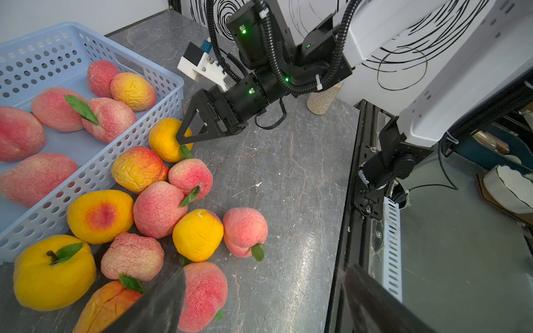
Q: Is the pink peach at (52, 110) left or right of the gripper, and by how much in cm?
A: Best guess: 33.0 cm to the left.
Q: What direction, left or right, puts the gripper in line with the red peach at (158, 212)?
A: I'm going with left.
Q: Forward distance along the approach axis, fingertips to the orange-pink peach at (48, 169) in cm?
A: That'd be 15.7 cm.
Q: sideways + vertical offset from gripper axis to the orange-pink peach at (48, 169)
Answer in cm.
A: You'd move 28.4 cm to the left and 2.4 cm down.
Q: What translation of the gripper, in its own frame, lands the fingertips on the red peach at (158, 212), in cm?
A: The fingertips will meet the red peach at (158, 212) after a gripper-frame move of 14.1 cm to the left, 7.2 cm down and 13.4 cm forward.
